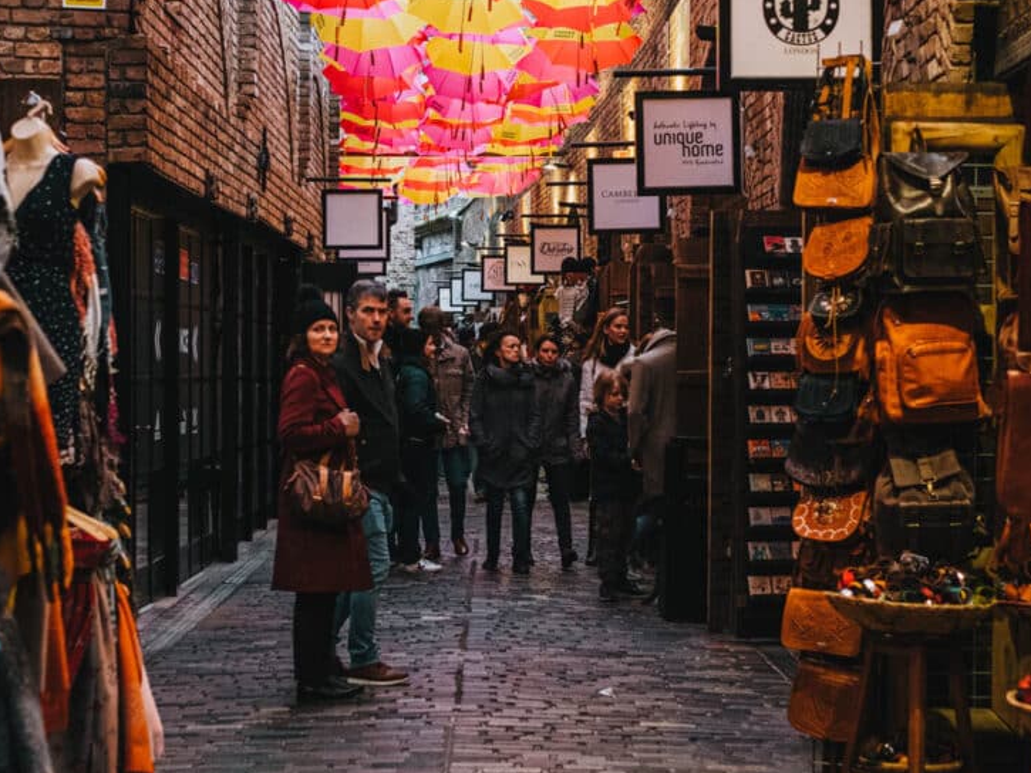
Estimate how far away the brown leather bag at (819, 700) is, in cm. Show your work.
Edge pixels: (824, 660), (824, 742)
Actual size ≈ 28.6 cm
Apparent size = 742 - 660 = 82 px
Focal length ≈ 1690 px
Distance from the camera = focal length · actual size / apparent size = 1690 · 28.6 / 82 = 589.4 cm
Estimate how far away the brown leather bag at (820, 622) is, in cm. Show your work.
Edge pixels: (780, 628), (860, 628)
Actual size ≈ 27.6 cm
Apparent size = 860 - 780 = 80 px
Distance from the camera = focal length · actual size / apparent size = 1690 · 27.6 / 80 = 583.0 cm
